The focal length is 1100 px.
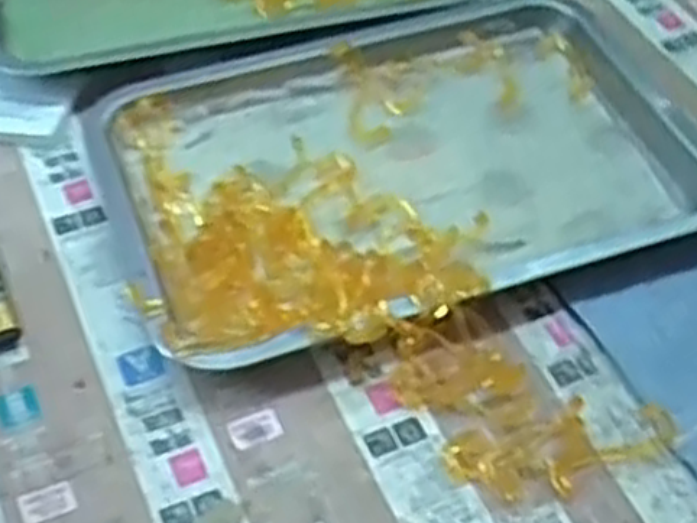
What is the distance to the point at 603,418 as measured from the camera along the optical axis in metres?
0.502

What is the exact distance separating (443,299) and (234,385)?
10.6 cm

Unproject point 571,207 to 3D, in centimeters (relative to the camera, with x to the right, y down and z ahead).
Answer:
(11.9, -2.9, 58.9)

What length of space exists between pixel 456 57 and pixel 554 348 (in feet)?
0.683

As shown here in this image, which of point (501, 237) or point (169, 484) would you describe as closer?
point (169, 484)

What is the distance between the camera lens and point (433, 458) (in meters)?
0.487

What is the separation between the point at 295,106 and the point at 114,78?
4.47 inches

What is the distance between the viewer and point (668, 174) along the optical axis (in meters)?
0.602

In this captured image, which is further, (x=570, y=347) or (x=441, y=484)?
(x=570, y=347)

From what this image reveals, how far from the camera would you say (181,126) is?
628 millimetres

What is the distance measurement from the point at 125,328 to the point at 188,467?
0.088 meters

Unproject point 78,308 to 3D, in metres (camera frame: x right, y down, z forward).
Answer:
(-0.134, 0.023, 0.546)

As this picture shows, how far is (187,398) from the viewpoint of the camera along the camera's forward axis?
51.0 centimetres

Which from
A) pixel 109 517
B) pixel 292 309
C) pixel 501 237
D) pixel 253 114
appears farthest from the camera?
pixel 253 114

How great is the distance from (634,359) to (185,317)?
0.216m

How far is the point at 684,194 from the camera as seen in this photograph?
58.7 cm

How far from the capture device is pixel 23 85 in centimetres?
64.0

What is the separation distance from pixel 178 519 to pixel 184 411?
0.056m

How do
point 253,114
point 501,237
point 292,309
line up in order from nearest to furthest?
point 292,309 < point 501,237 < point 253,114

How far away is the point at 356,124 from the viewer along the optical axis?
0.632 m

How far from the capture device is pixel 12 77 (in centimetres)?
64.1

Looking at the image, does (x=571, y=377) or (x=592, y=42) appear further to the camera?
(x=592, y=42)

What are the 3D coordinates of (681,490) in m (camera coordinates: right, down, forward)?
(0.144, 0.099, 0.476)
